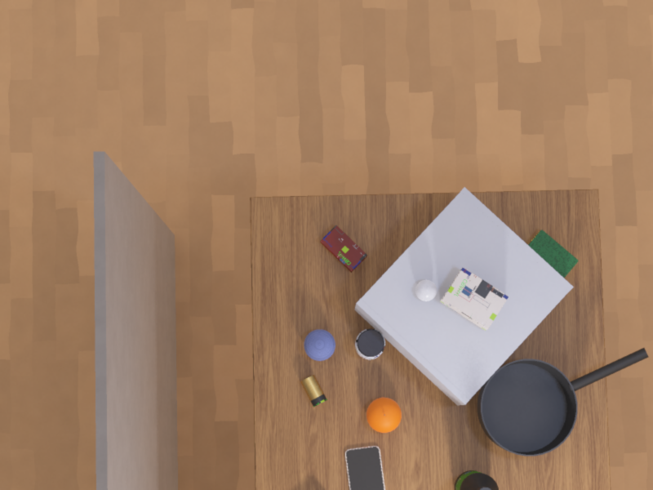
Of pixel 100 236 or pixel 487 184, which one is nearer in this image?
pixel 100 236

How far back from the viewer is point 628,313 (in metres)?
4.253

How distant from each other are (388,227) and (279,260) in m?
0.244

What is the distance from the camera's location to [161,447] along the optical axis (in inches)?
149.76

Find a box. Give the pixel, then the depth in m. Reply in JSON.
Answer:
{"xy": [344, 248], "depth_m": 3.459}

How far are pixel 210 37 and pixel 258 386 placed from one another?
1.233 m

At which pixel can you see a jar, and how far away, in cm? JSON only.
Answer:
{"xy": [370, 344], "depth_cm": 337.4}

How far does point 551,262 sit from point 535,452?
401 mm

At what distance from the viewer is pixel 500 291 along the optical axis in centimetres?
321.8

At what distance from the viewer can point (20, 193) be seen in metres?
4.287

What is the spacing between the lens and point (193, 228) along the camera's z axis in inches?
168.39

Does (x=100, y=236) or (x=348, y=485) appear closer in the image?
(x=100, y=236)

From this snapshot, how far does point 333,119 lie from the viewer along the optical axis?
4308 mm

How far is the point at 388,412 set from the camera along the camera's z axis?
11.111 ft

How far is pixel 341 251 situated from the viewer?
345.8cm

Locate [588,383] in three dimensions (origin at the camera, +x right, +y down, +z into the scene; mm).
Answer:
(539, 285, 3343)

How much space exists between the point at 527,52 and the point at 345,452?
1393 mm

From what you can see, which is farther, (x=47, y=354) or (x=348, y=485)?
(x=47, y=354)

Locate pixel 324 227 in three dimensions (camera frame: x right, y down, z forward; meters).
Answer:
(-0.004, -0.038, 3.496)
